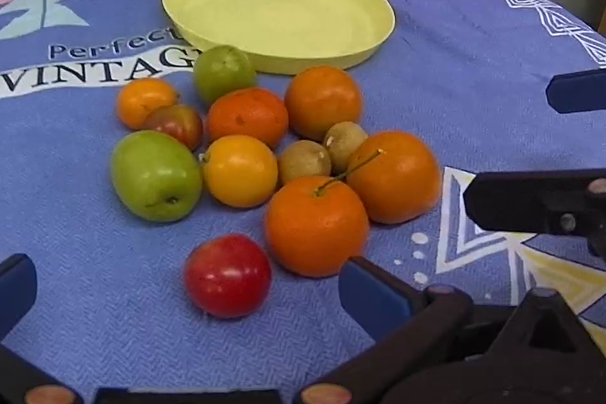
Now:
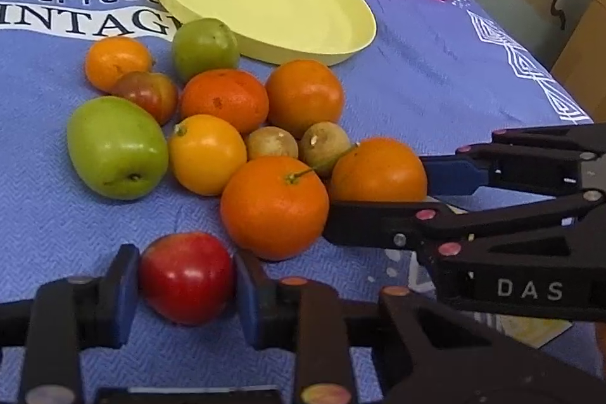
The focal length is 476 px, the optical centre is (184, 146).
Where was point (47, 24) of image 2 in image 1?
[82, 78]
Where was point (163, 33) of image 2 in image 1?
[189, 67]
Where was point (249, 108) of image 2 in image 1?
[269, 120]
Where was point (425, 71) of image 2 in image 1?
[452, 51]
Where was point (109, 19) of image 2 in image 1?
[138, 63]
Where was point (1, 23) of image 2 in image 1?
[40, 84]
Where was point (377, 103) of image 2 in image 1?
[402, 92]
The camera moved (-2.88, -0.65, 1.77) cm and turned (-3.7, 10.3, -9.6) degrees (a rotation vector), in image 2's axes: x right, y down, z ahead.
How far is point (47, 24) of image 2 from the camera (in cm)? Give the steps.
Match in image 1: (82, 78)
Lens distortion: too large to triangulate
Depth by eye ≈ 27.4 cm
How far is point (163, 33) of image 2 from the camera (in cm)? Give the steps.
Match in image 1: (189, 67)
Lens distortion: small
Without the rotation = (189, 67) rotated by (3.7, -10.3, 9.6) degrees = (119, 29)
Disparity in x = 119 - 163 = -44 px
Pixels from centre = 119 - 184 = -65 px
Depth = (focal length × move right - pixels from centre × move ahead) / disparity = (476 × (-2.88) - (-65) × 1.77) / (-44) = (-1370.88 - (-115.05)) / (-44) = -1255.83 / (-44) = 28.5 cm
